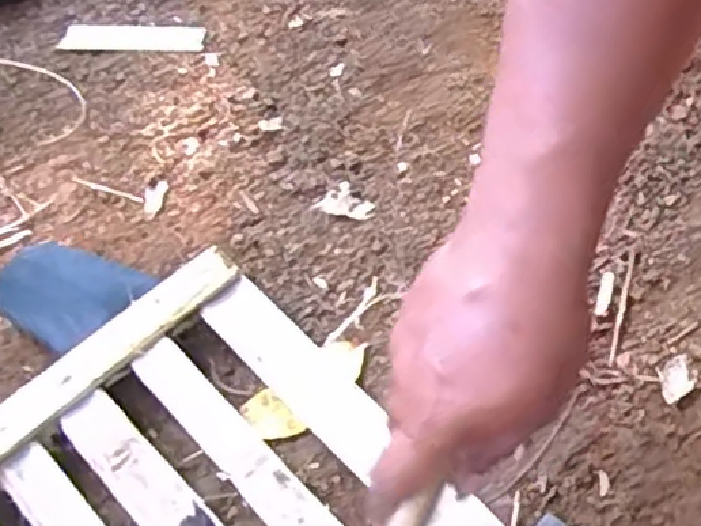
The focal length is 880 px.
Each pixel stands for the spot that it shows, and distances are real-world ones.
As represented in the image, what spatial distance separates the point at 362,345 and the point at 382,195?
0.397ft

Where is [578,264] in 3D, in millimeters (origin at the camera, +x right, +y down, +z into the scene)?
(95, 1, 359)

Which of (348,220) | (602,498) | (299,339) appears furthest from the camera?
(348,220)

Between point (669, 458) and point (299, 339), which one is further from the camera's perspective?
point (299, 339)

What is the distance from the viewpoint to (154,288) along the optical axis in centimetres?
56.6

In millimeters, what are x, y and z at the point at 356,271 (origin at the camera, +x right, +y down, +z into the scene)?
(5, 5, 595)

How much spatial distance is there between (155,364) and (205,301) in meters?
0.05

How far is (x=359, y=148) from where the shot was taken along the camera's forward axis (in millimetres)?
645

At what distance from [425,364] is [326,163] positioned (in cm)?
29.3

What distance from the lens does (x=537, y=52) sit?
353 mm

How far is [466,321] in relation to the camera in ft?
1.22

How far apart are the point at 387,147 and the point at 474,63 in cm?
9.5

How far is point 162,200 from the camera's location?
2.151 ft

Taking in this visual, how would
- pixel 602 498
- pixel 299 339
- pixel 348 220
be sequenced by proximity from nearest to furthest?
pixel 602 498 < pixel 299 339 < pixel 348 220

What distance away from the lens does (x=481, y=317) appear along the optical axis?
0.37 m

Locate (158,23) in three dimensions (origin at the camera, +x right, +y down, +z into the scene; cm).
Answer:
(-16.0, -20.1, 75.3)

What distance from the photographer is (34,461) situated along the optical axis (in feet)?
1.74

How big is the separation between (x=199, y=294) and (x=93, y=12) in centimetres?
34.4

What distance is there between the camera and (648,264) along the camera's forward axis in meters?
0.55

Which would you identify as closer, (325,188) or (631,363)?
(631,363)

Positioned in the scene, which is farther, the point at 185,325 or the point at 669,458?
the point at 185,325

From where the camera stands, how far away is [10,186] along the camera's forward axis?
2.257 feet

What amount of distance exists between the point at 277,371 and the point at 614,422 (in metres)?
0.20
